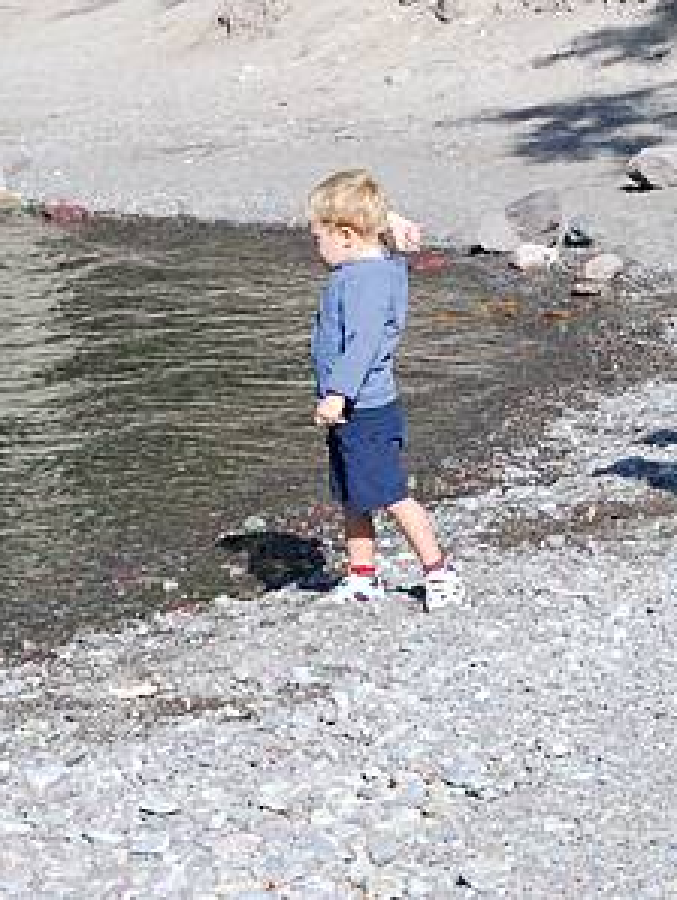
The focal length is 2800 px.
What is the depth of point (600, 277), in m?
15.797
